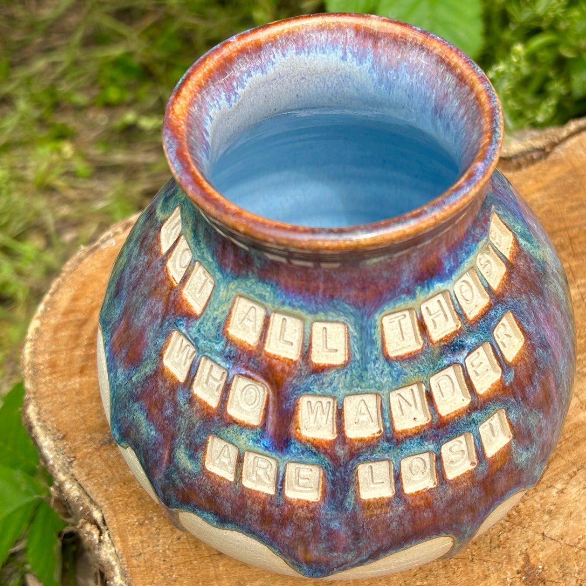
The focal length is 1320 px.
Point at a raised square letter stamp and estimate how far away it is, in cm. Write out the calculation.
Location: (449, 390)
Edge pixels: (449, 366), (450, 415)
Size in the image = √((450 − 449)² + (415 − 366)²) = 49 px
Physical size ≈ 1.3 cm
Distance from the camera = focal length × physical size ÷ size in the image = 1320 × 1.3 ÷ 49 = 35.0 cm
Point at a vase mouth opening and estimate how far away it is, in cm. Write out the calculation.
Location: (350, 102)
Edge pixels: (163, 139), (501, 133)
Size in the image = √((501 − 163)² + (139 − 133)²) = 338 px
Physical size ≈ 9.9 cm
Distance from the camera = focal length × physical size ÷ size in the image = 1320 × 9.9 ÷ 338 = 38.7 cm
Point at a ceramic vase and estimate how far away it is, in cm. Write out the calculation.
Location: (336, 317)
Edge pixels: (336, 14), (336, 576)
Size in the image = 576 − 14 = 562 px
Physical size ≈ 15.7 cm
Distance from the camera = focal length × physical size ÷ size in the image = 1320 × 15.7 ÷ 562 = 36.9 cm
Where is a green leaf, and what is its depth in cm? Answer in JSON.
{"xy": [437, 7], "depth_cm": 53.9}
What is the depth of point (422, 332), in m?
0.36
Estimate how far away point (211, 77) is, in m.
0.37
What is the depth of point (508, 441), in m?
0.38
